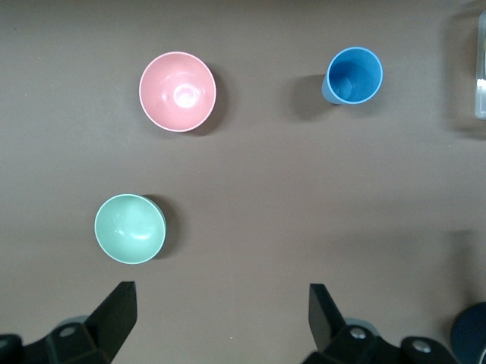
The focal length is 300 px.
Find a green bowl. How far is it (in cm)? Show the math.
Pixel: (130, 227)
Opposite edges: (95, 229), (165, 229)
Span in the image = 165 - 95 = 70 px
Actual span ≈ 13.0 cm
Distance from the camera = focal length * actual span / span in the image = 300 * 13.0 / 70 = 55.7 cm
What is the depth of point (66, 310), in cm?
62.8
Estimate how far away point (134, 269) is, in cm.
60.9
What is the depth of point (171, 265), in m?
0.603
